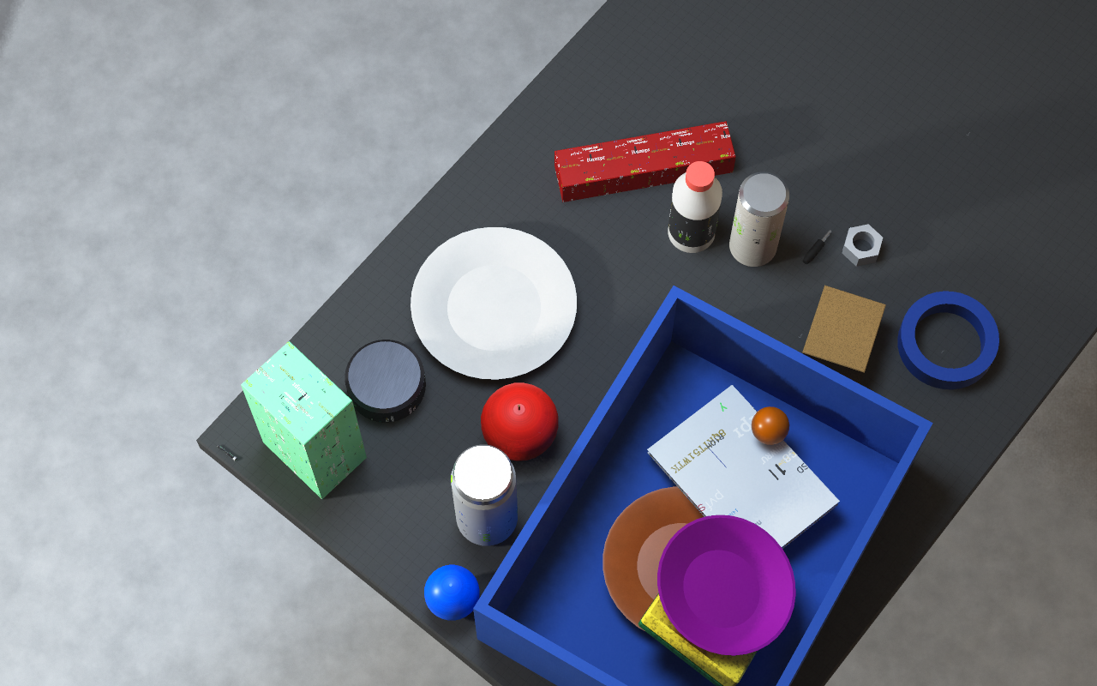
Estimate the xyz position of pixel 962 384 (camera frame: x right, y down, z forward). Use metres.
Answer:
(0.446, 0.045, 2.167)

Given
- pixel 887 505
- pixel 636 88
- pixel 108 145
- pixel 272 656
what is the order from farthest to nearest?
1. pixel 108 145
2. pixel 272 656
3. pixel 636 88
4. pixel 887 505

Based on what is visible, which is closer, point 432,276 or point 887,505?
point 887,505

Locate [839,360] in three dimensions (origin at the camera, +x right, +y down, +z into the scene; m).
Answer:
(0.309, 0.019, 2.143)

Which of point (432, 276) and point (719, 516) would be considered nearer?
point (719, 516)

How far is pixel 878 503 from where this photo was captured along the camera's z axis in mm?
2002

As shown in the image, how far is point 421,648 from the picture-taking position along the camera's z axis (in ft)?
9.65

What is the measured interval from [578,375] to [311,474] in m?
0.32

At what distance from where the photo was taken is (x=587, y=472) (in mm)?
2120

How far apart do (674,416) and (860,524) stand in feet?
0.75

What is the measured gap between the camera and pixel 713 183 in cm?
213.9

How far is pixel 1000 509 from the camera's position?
3022 mm

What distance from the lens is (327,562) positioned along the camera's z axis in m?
2.99

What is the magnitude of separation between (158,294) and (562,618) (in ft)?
4.26

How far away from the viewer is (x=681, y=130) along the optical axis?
225.5cm

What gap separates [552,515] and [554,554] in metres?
0.07

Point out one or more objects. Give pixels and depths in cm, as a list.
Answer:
- ball [770, 425]: 208.7 cm
- nut [866, 236]: 223.6 cm

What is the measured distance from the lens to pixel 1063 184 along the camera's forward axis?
2272 millimetres
